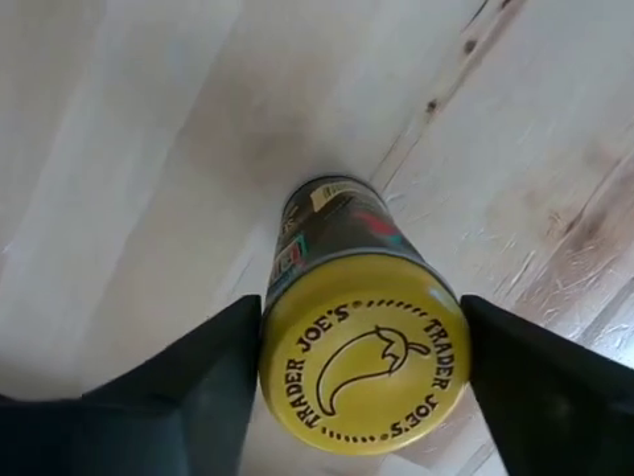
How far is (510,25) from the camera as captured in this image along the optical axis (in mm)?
171

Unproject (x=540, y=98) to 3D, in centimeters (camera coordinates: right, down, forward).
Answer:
(9.6, -6.0, 18.1)

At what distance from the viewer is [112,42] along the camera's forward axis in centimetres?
16.9

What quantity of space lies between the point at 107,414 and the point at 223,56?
159 mm

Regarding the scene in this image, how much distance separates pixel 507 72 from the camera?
0.177 metres

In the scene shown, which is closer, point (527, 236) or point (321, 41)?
point (321, 41)

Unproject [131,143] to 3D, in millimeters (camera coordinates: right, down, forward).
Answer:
(-79, -40, 183)

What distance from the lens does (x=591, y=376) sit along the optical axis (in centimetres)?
6.4

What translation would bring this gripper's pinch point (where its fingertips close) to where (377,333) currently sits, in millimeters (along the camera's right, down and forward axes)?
(1, 1, -19)

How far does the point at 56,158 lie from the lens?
0.184 m

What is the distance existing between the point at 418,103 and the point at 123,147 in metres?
0.127

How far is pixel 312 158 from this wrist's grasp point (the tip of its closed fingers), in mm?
96

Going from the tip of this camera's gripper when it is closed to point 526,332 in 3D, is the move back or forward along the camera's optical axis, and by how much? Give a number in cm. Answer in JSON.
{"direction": "back", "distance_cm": 2.8}

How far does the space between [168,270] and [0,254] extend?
0.252 ft

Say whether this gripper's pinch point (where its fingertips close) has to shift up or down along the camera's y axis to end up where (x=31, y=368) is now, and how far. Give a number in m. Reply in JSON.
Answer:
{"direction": "down", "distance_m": 0.048}

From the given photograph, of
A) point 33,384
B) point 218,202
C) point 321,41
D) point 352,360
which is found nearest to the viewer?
point 352,360

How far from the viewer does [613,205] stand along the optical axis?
7.79 inches

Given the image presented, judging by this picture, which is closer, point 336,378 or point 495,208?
point 336,378

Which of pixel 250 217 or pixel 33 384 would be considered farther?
pixel 33 384

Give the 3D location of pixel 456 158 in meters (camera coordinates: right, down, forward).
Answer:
(0.062, -0.035, 0.188)

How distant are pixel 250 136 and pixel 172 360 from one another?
0.425ft

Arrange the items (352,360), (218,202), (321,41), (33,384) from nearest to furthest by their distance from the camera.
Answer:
(352,360)
(321,41)
(218,202)
(33,384)

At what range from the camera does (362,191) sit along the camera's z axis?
17.2cm

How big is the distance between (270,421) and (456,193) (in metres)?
0.157

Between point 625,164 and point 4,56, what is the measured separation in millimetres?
269

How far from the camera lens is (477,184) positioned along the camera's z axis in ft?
0.632

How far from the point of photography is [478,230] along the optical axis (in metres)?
0.200
